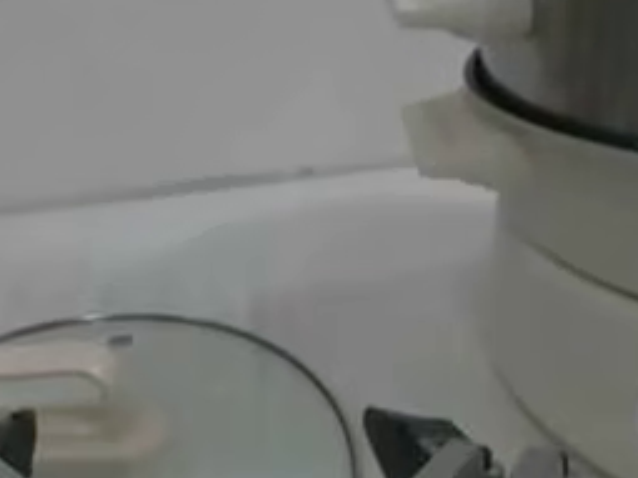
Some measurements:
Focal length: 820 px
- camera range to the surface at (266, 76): 66.1 cm
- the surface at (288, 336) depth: 47.2 cm
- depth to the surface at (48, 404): 34.9 cm
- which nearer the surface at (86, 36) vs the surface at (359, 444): the surface at (359, 444)
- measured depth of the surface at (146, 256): 58.1 cm
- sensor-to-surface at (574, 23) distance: 29.0 cm
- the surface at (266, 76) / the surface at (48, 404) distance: 38.0 cm
